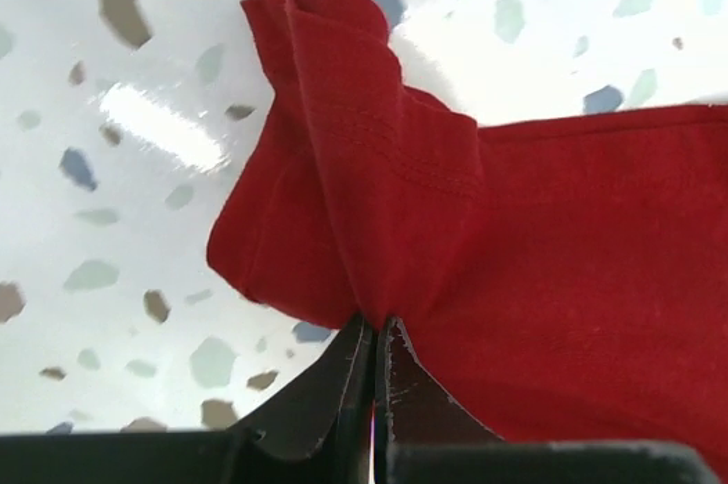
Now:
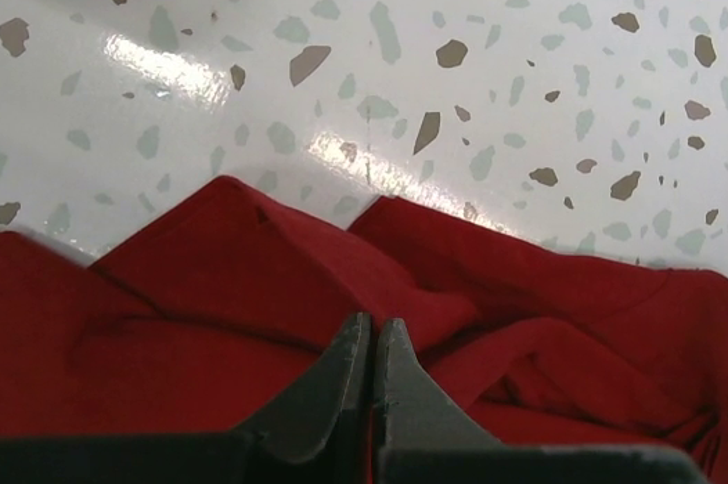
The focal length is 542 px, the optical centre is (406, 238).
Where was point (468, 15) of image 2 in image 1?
out of view
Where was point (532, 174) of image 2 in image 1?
out of view
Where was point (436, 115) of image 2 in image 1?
out of view
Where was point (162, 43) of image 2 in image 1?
out of view
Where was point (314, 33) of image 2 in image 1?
out of view
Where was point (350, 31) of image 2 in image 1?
out of view
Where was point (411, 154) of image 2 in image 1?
out of view
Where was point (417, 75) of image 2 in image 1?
out of view
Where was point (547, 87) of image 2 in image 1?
out of view
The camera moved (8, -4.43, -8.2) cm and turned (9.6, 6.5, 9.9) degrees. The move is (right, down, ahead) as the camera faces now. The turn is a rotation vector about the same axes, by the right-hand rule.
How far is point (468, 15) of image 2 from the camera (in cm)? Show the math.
In image 1: out of view, so can't triangulate
Depth ≈ 30.0 cm
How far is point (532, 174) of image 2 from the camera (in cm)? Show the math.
In image 1: out of view, so can't triangulate
Depth ≈ 32.4 cm
